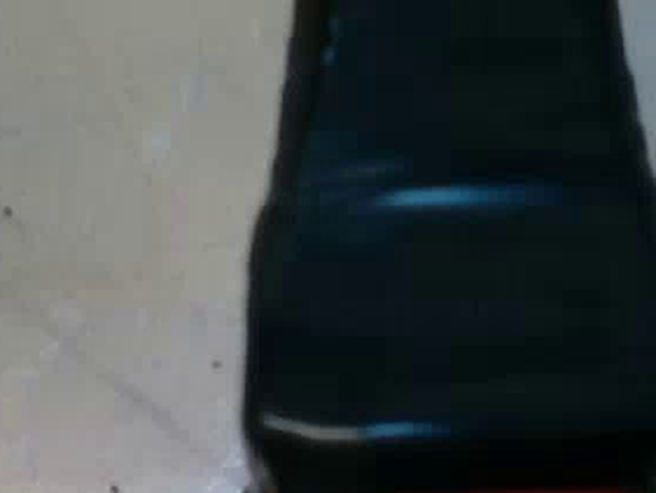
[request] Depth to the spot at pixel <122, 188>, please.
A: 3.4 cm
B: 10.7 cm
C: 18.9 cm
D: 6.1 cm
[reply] C
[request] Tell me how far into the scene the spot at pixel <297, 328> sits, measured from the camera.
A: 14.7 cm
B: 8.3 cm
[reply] B
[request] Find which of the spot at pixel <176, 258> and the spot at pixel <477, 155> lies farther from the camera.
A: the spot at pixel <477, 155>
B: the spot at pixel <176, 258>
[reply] B
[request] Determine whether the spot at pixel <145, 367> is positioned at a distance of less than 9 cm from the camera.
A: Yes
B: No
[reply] B
